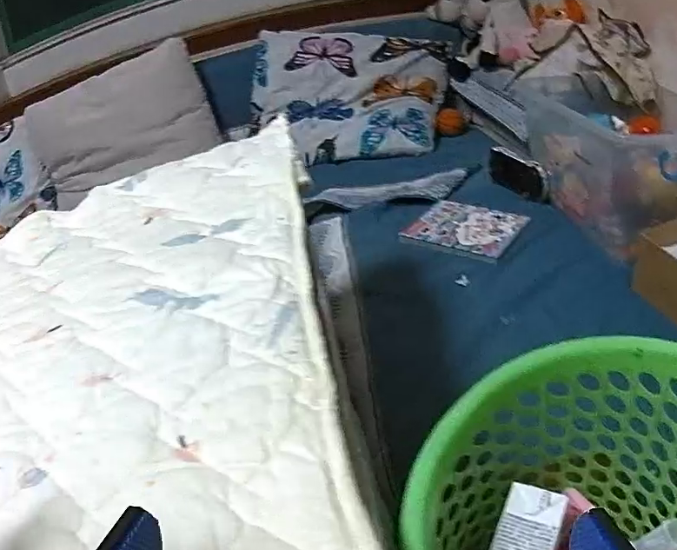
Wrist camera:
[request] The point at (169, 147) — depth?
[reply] 158.1 cm.
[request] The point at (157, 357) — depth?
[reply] 34.9 cm.
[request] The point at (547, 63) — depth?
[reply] 117.4 cm.
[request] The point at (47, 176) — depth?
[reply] 162.0 cm.
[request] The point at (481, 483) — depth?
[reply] 33.1 cm.
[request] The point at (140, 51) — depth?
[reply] 205.6 cm.
